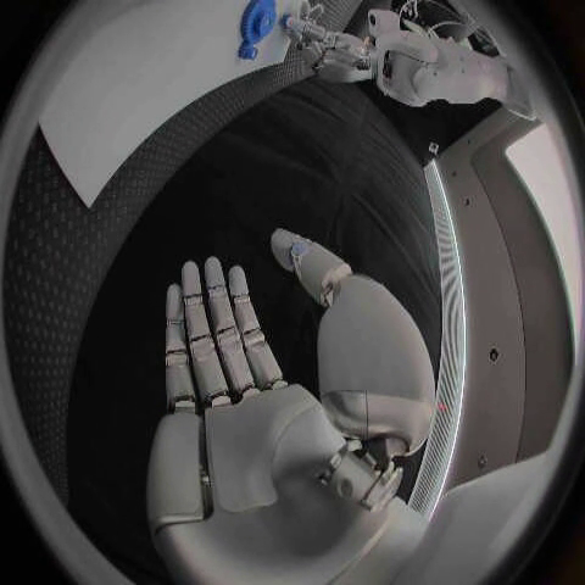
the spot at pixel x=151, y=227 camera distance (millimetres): 172
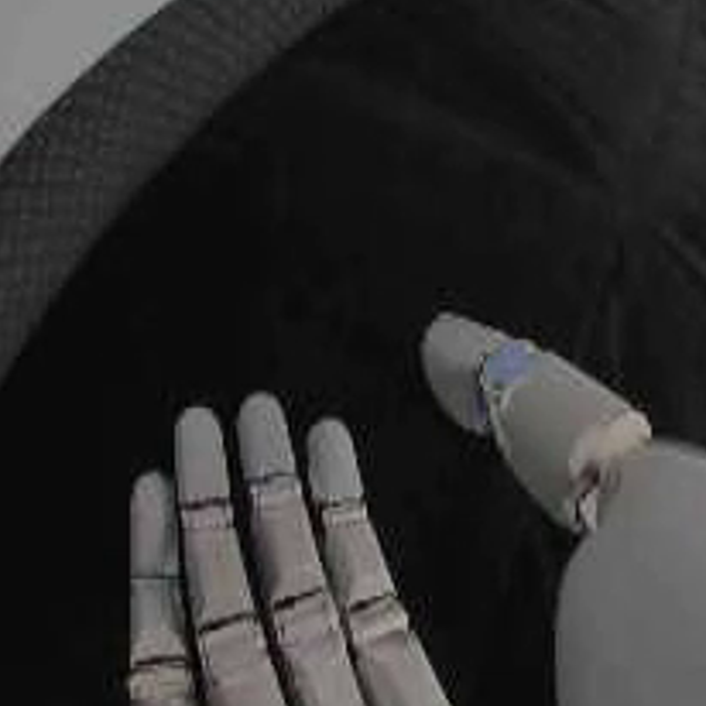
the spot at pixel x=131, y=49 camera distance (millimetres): 193
